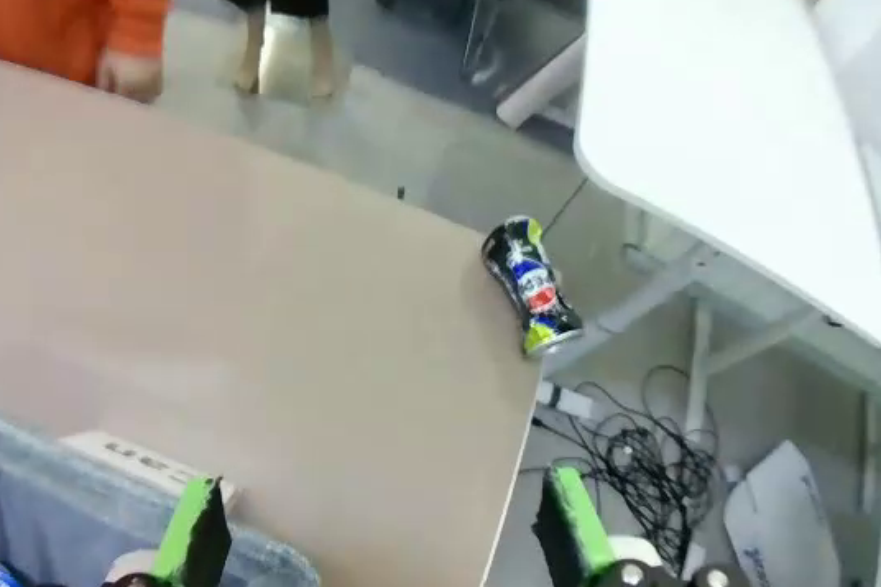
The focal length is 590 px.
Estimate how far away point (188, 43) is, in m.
1.734
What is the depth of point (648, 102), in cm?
67.5
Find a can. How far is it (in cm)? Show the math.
Position in the image: (515, 258)
Opposite edges: (503, 224), (557, 344)
Apparent size = √((557 − 503)² + (344 − 224)²) = 132 px
True size ≈ 10.9 cm
Distance = focal length × true size ÷ apparent size = 590 × 10.9 ÷ 132 = 48.7 cm
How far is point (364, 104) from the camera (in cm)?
175.7
